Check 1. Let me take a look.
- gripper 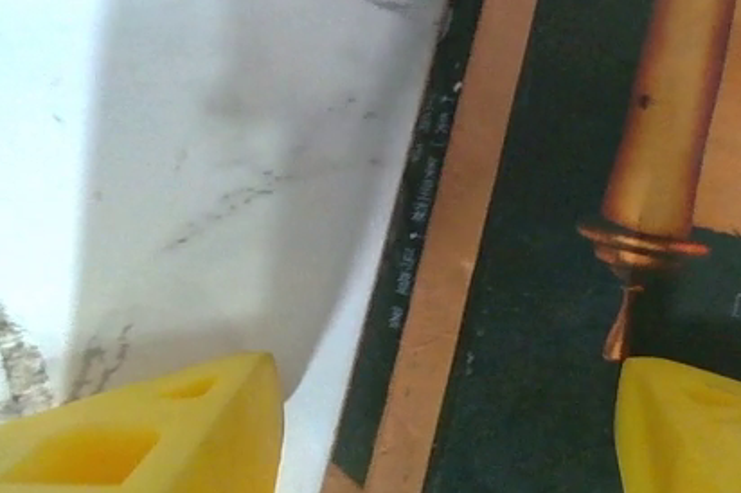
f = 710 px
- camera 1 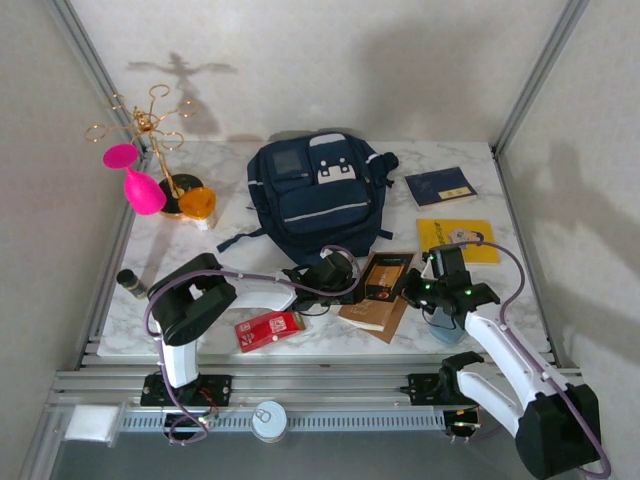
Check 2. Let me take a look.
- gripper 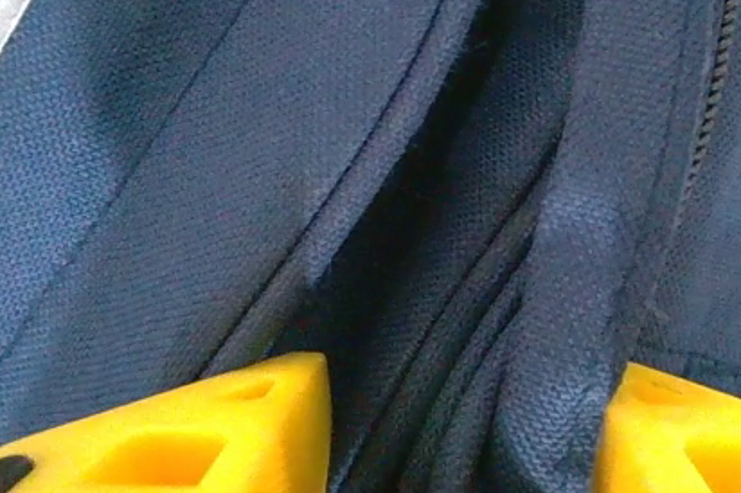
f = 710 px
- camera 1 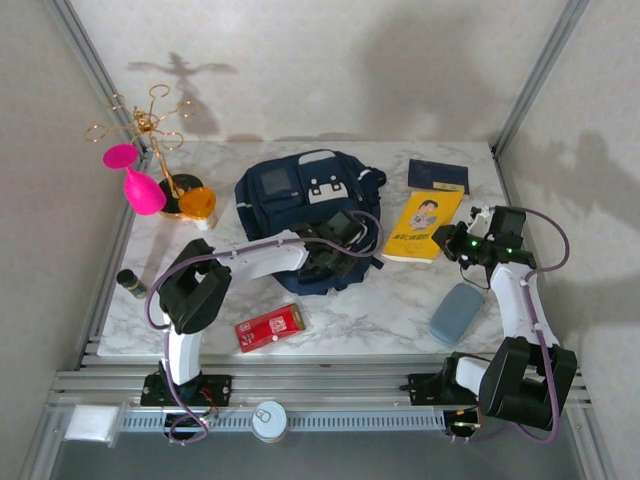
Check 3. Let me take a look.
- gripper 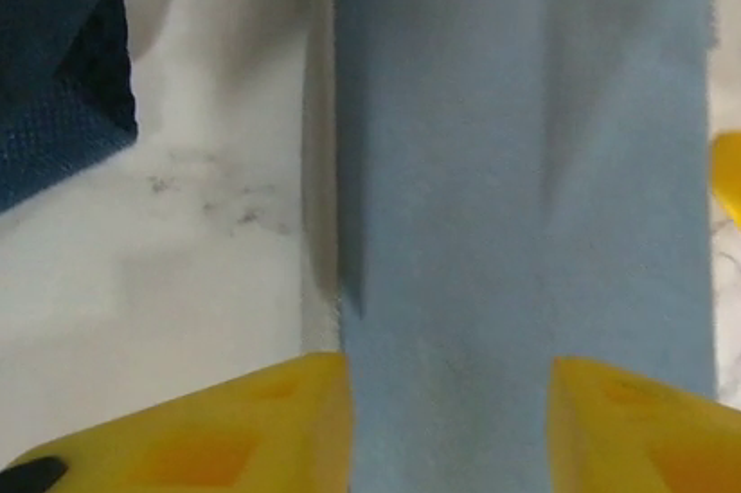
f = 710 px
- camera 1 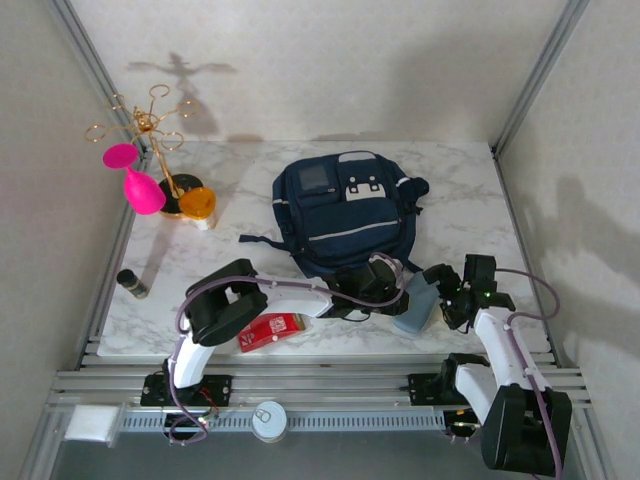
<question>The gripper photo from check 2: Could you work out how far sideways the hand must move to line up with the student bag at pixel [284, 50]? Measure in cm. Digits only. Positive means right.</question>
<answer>-2.3</answer>
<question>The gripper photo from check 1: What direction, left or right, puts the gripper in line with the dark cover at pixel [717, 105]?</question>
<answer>right</answer>
